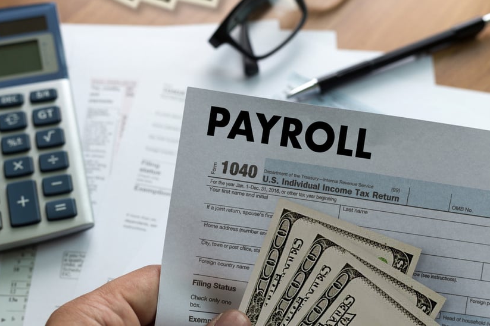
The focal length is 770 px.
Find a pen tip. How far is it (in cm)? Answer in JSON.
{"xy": [304, 90], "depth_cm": 44.3}
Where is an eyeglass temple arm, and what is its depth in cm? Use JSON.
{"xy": [247, 46], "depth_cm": 46.2}
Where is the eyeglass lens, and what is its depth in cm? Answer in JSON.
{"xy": [264, 9], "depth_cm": 47.9}
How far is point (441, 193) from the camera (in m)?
0.35
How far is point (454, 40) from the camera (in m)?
0.46
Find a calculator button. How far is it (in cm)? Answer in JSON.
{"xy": [23, 203], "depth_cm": 40.9}
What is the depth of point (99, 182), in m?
0.43
